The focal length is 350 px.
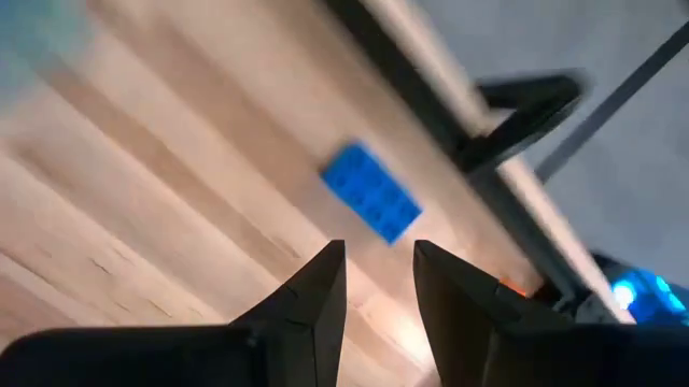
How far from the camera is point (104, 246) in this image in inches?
8.22

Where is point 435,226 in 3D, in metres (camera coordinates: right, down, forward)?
(0.061, 0.024, 0.256)

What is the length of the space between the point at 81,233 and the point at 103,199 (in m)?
0.03

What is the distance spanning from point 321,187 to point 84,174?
13.8cm

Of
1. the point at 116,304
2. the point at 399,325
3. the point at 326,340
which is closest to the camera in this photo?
the point at 326,340

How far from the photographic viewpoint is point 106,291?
21.4 cm

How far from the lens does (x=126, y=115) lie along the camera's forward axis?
7.76 inches

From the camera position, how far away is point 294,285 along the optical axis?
7.4 cm

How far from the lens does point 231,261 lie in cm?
22.8

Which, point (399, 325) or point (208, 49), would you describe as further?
point (399, 325)

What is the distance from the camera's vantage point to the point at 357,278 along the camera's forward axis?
252mm

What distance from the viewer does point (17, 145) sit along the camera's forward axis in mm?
188

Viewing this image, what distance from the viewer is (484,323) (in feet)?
0.20

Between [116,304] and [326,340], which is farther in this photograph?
[116,304]

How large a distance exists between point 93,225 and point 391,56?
0.21m

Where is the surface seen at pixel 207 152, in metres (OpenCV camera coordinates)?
(-0.087, -0.025, 0.211)

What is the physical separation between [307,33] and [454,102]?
0.337ft

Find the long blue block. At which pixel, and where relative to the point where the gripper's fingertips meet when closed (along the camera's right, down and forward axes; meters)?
(369, 192), offset (0.001, -0.019, 0.111)
